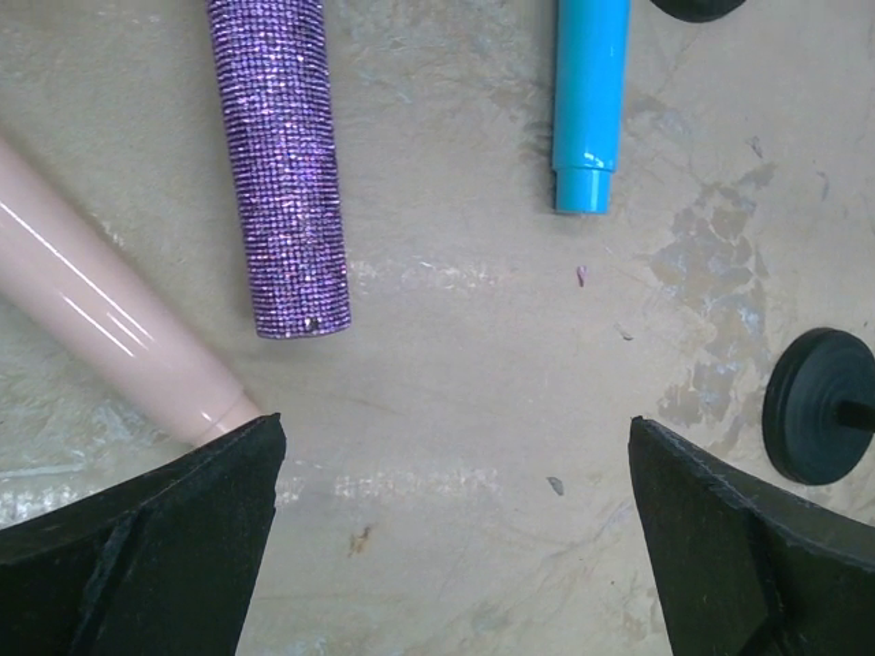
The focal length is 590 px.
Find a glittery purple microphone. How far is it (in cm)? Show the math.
Pixel: (267, 30)
Endpoints: (233, 170), (335, 161)
Apparent size = sqrt((335 - 233)**2 + (170 - 161)**2) = 102 px
True size ~ 3.6 cm
Depth = focal length * true size / apparent size = 590 * 3.6 / 102 = 20.8 cm
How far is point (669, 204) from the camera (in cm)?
33.2
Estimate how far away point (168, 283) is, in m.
0.225
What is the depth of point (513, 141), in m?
0.285
